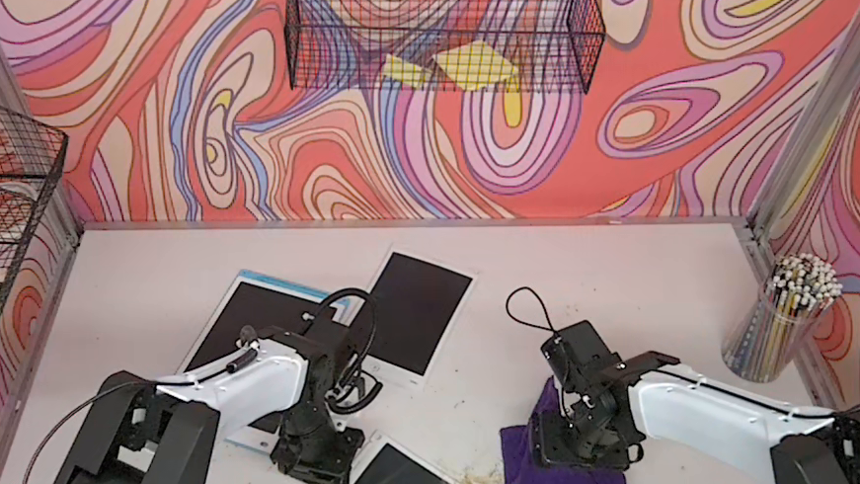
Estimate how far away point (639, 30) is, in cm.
101.5
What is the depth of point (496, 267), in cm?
116.9
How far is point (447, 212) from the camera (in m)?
1.257
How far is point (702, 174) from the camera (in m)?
1.202
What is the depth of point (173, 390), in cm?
55.6
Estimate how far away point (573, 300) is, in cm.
112.7
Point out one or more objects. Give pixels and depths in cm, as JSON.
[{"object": "white drawing tablet", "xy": [413, 301], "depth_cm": 113.4}, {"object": "blue white drawing tablet", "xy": [274, 304], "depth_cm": 112.7}, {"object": "cup of coloured pencils", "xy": [766, 334], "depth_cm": 97.0}, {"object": "yellow cloth in basket", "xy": [475, 65], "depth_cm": 92.6}]
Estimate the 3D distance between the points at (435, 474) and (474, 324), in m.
0.260
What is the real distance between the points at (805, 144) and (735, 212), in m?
0.176
